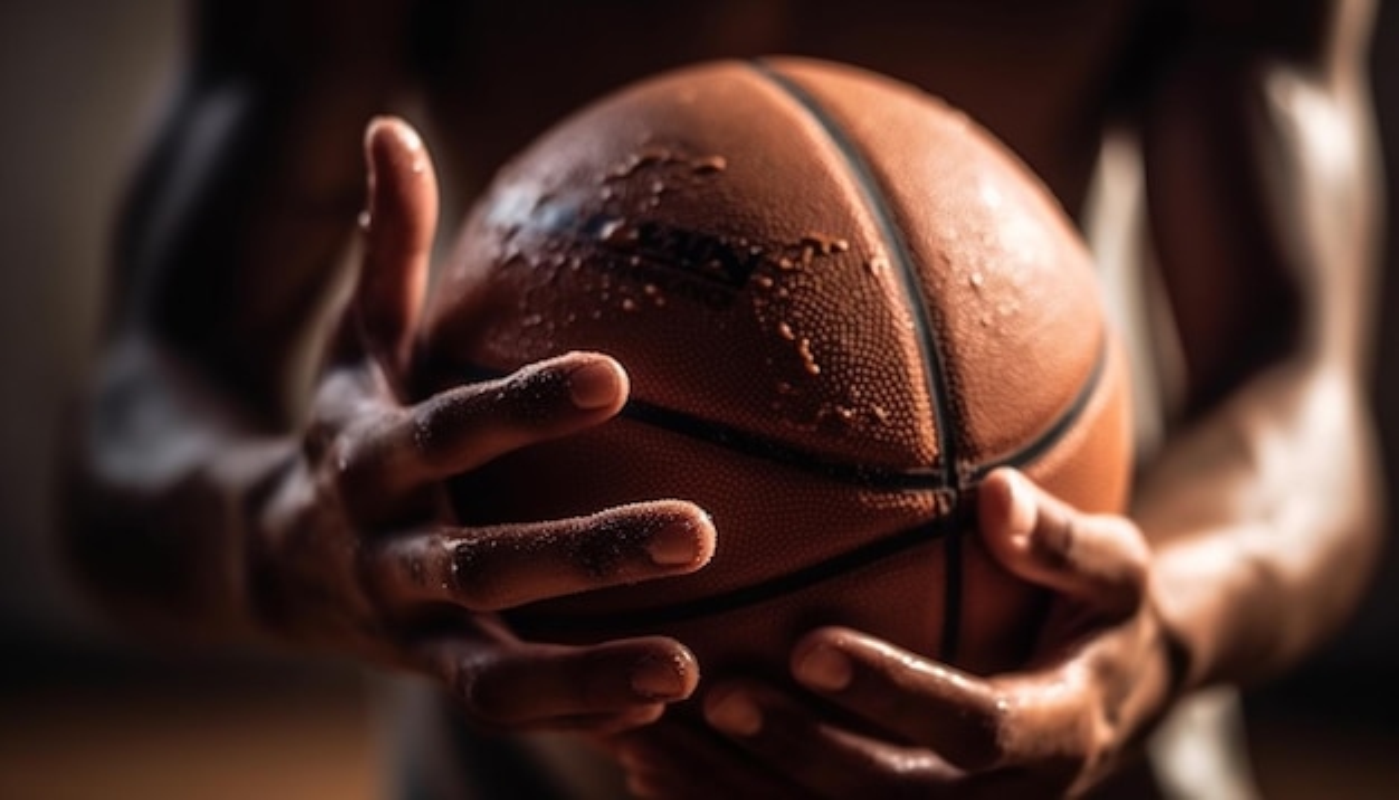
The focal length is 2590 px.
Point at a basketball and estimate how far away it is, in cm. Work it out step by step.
Position in the image: (792, 354)
Opposite edges: (483, 200), (1120, 508)
Span in the image = sqrt((1120 - 483)^2 + (508 - 200)^2) = 708 px
True span ≈ 23.7 cm
Distance = focal length * true span / span in the image = 2590 * 23.7 / 708 = 86.7 cm
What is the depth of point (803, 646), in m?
0.83
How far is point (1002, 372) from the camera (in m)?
0.88
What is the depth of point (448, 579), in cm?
82.2
